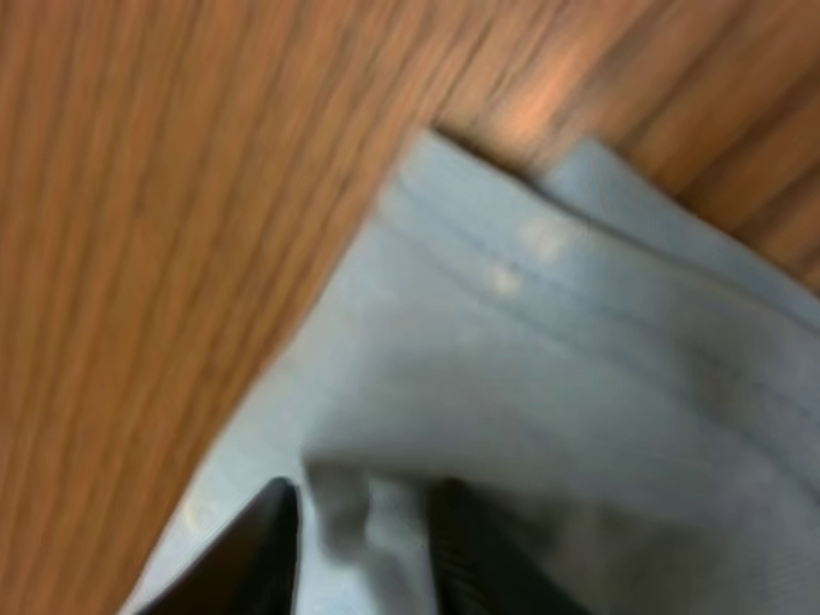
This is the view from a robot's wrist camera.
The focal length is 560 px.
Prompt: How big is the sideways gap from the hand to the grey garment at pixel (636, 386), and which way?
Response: Right by 4.1 cm

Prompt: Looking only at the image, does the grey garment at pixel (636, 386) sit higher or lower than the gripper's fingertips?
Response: Higher

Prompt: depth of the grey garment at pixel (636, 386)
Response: Around 8.2 cm

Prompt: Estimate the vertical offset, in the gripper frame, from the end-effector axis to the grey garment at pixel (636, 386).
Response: Up by 2.6 cm

